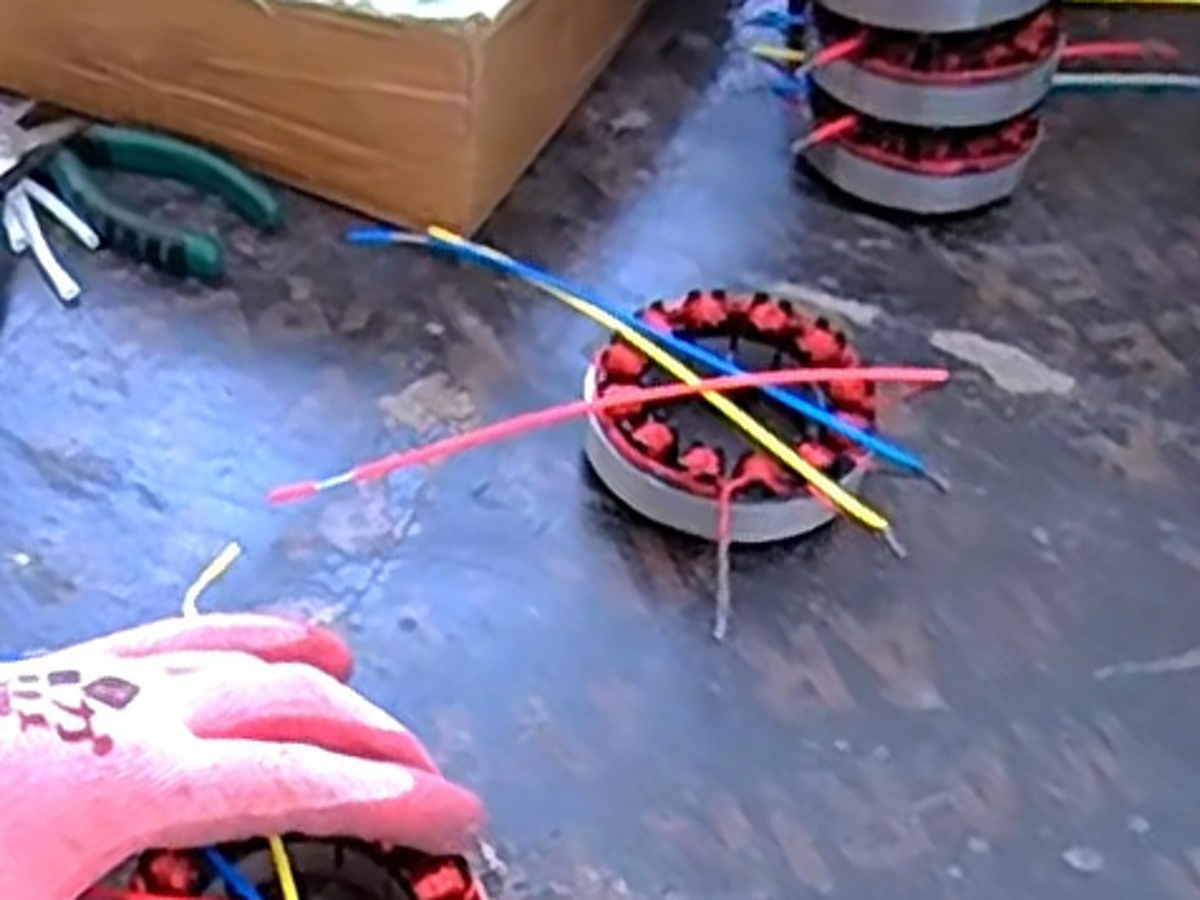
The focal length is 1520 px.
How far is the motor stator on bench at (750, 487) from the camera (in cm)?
46.9
